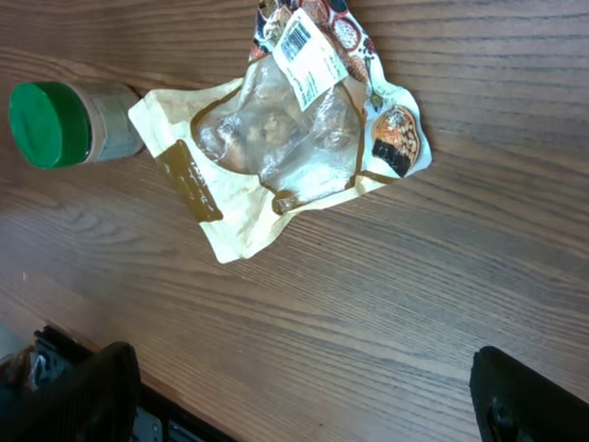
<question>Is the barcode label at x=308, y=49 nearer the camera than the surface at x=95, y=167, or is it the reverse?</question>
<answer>barcode label at x=308, y=49</answer>
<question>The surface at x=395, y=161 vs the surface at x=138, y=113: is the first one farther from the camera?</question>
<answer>no</answer>
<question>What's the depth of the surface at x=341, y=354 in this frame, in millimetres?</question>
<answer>336</answer>
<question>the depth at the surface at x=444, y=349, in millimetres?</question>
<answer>288</answer>
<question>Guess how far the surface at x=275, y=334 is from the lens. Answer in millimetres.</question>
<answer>368</answer>
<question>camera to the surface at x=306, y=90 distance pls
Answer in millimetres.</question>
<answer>253</answer>
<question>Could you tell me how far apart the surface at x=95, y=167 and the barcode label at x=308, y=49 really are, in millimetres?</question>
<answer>293</answer>
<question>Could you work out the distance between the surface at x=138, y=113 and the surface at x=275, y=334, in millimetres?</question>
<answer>227</answer>
